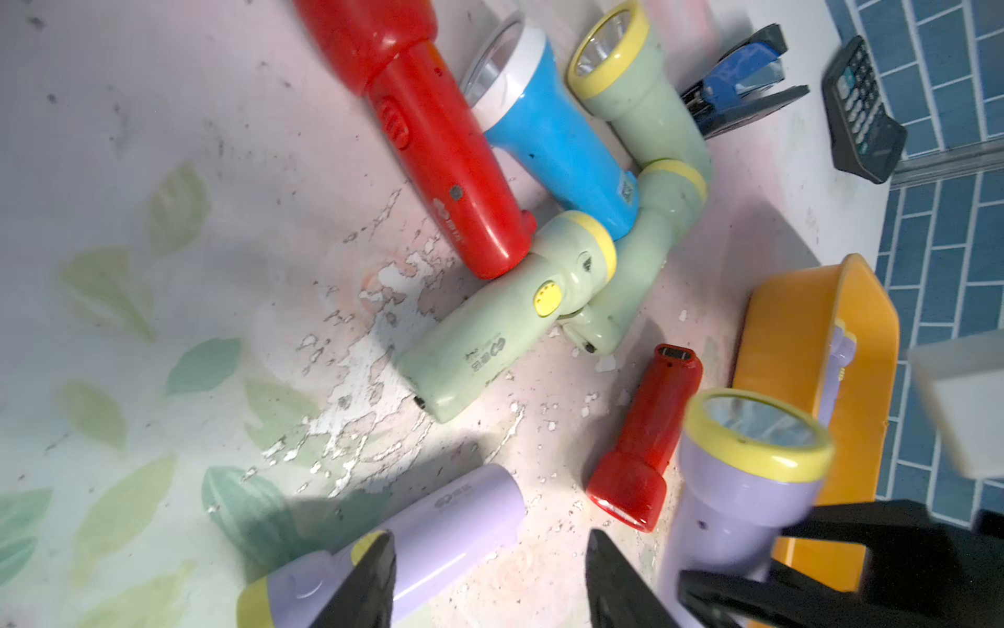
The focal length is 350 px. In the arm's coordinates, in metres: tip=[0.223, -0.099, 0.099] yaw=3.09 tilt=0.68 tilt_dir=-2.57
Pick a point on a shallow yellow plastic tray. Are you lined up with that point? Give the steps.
Shallow yellow plastic tray: at (796, 306)
Spot straight below the gripper: (388, 431)
Error right in the image ≈ 0.341 m
Error up in the image ≈ 0.053 m
Image right, in the arm's axes = (cos(yaw), sin(yaw)) = (cos(3.09), sin(3.09)) = (-0.999, 0.052)
Image up, in the arm's axes = (-sin(yaw), cos(yaw)) = (-0.052, -0.999)
Move = error right · image right + error up · image up = 0.341 · (-0.999, 0.052) + 0.053 · (-0.052, -0.999) = (-0.343, -0.035) m
New position = tip + move = (0.223, -0.099) + (-0.343, -0.035) = (-0.120, -0.134) m
Distance to move = √((-0.343)² + (-0.035)²) = 0.345 m
Lined up (within 0.02 m)? 0.345 ≥ 0.02, so no
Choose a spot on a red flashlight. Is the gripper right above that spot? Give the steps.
Red flashlight: at (374, 37)
Spot straight below the gripper: (388, 431)
Error right in the image ≈ -0.010 m
Error up in the image ≈ 0.145 m
Image right, in the arm's axes = (cos(yaw), sin(yaw)) = (cos(3.09), sin(3.09)) = (-0.999, 0.052)
Image up, in the arm's axes = (-sin(yaw), cos(yaw)) = (-0.052, -0.999)
Move = error right · image right + error up · image up = -0.010 · (-0.999, 0.052) + 0.145 · (-0.052, -0.999) = (0.002, -0.145) m
New position = tip + move = (0.223, -0.099) + (0.002, -0.145) = (0.225, -0.244) m
Distance to move = √(0.002² + (-0.145)²) = 0.145 m
Lined up (within 0.02 m)? 0.145 ≥ 0.02, so no
